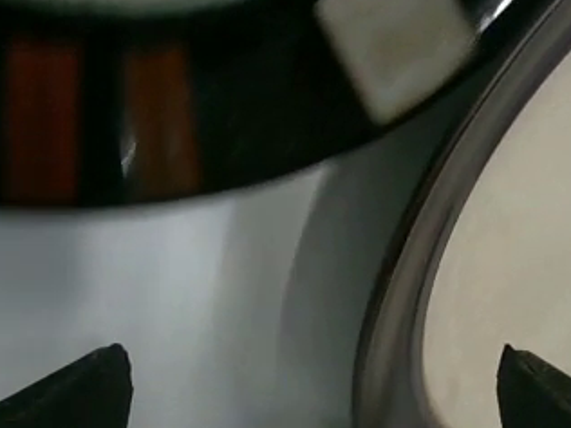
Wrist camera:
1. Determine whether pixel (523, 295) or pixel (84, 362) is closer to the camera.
Going with pixel (84, 362).
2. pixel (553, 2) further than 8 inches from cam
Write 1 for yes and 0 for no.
0
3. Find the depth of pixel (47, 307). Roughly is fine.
I'd say 6 inches.
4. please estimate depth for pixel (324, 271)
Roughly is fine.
It's about 7 inches away.
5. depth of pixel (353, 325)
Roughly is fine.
Roughly 8 inches from the viewpoint.
